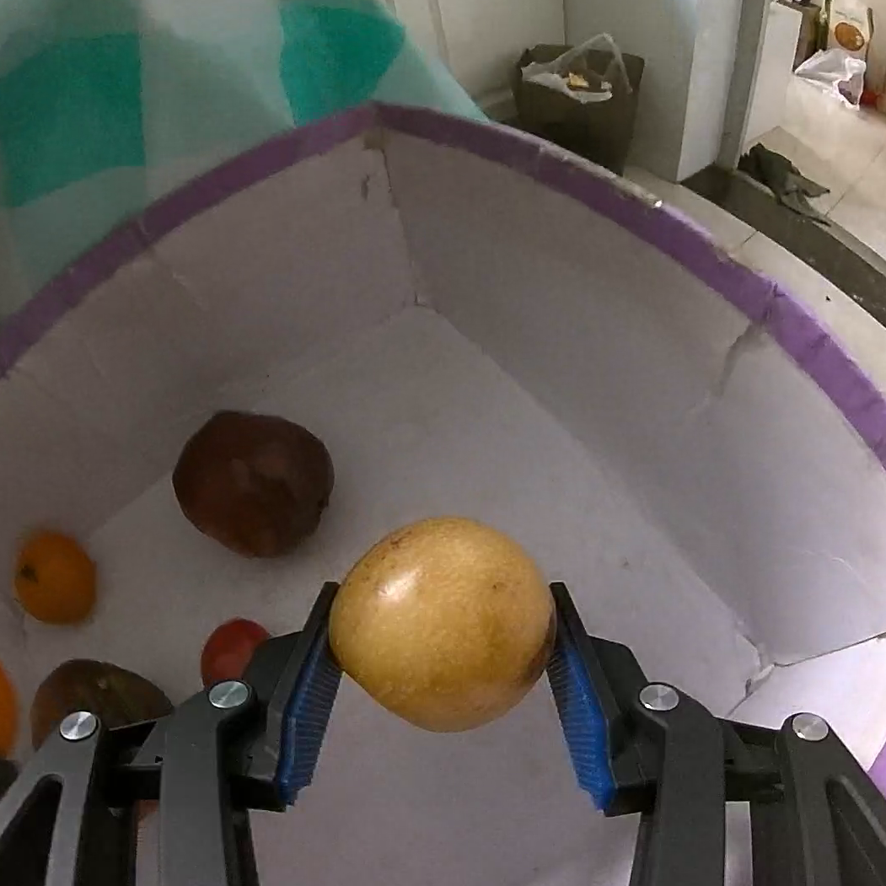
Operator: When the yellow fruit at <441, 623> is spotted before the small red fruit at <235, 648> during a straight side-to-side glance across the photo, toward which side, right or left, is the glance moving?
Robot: left
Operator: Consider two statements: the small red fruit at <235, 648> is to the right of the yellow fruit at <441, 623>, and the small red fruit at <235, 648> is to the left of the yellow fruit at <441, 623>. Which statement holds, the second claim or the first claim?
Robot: the second claim
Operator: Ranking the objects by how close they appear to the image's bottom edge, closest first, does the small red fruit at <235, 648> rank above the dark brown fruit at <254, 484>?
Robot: yes
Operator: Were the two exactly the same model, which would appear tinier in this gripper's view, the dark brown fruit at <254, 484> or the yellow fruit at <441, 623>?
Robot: the dark brown fruit
